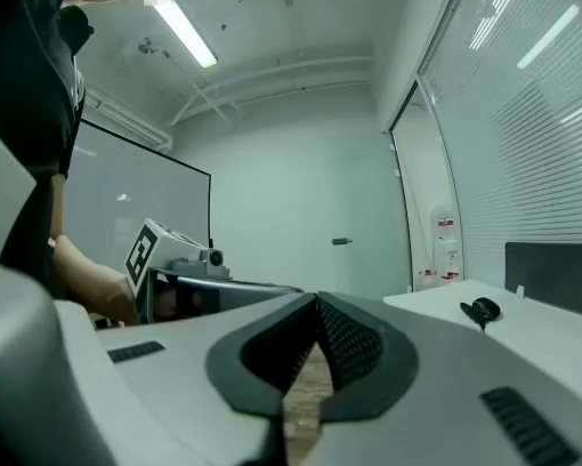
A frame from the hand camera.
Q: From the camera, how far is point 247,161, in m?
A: about 2.19 metres
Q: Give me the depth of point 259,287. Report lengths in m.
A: about 0.13 metres
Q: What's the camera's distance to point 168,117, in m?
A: about 2.30 metres
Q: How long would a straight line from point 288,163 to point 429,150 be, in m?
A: about 1.93 metres
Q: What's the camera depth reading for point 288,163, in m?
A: about 2.03 metres
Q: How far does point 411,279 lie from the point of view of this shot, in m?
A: about 1.58 metres
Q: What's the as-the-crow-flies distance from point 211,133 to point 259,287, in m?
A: about 3.06 metres
